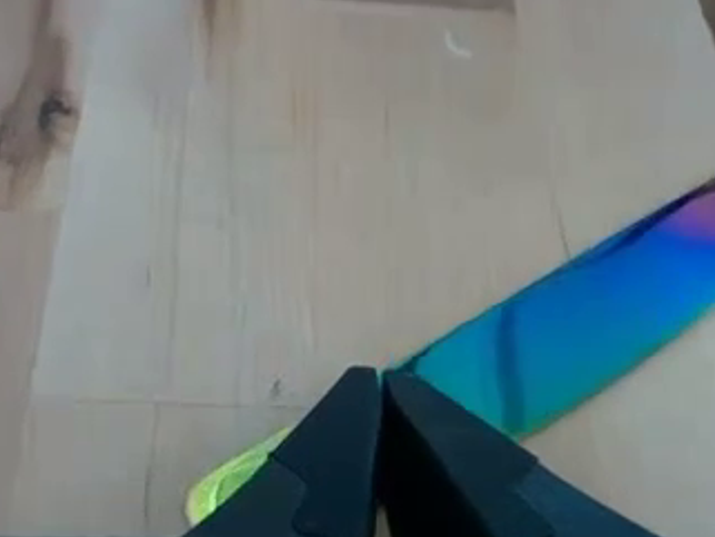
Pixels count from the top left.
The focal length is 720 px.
Depth estimate for pixel column 87, row 402, please. Use m. Round it.
about 0.11 meters
closer one? pixel column 611, row 313 / pixel column 382, row 36
pixel column 611, row 313
From this vantage point, how far off is pixel column 206, row 288? Use m. Round it.
about 0.12 meters
